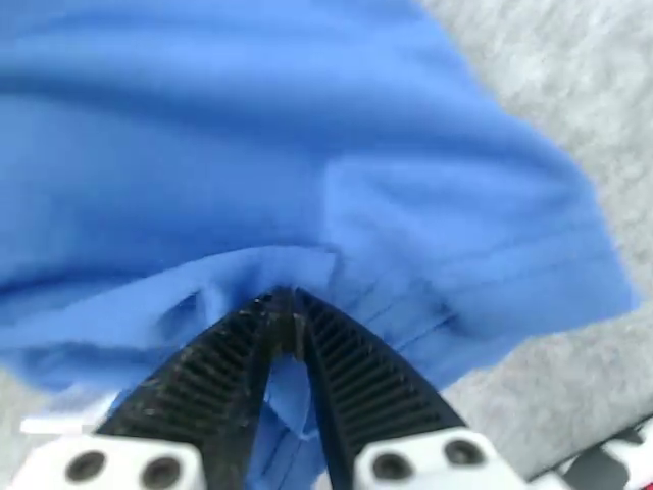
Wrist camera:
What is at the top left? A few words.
Blue fabric
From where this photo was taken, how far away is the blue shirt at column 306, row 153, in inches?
5.1 inches.
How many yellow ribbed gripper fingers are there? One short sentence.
There are two ribbed gripper fingers, but they are black, not yellow.
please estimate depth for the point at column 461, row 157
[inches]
4.9 inches.
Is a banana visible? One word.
No
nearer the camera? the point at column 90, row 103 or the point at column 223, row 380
The point at column 223, row 380.
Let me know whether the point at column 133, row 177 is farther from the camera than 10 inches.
No.
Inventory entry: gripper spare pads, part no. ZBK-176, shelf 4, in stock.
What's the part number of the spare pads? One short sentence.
The part number is ZBK-176.
